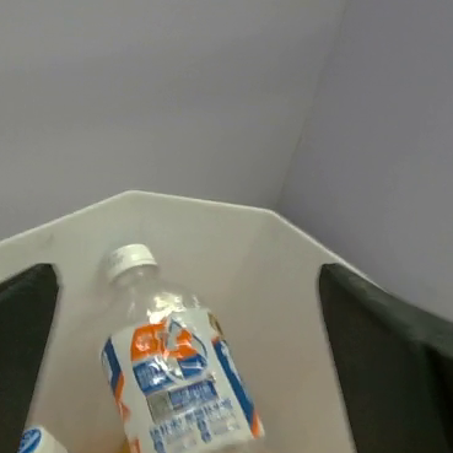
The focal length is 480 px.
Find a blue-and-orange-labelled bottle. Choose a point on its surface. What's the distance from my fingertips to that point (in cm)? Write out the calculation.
Where the fingertips would meet: pixel (185, 272), depth ≈ 14.9 cm
Blue-and-orange-labelled bottle: pixel (192, 421), depth ≈ 21.2 cm
Ahead = object depth - fingertip depth = 21.2 - 14.9 = 6.3 cm
Right of the fingertips ≈ 0.0 cm
Down from the fingertips ≈ 7.3 cm
Total distance = √(ahead² + right² + down²) = √(6.3² + 0.0² + 7.3²) = 9.6 cm
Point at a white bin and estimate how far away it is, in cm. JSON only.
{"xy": [241, 255], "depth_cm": 29.4}
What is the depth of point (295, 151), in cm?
68.4
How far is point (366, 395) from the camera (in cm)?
10.9
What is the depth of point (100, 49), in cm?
39.8
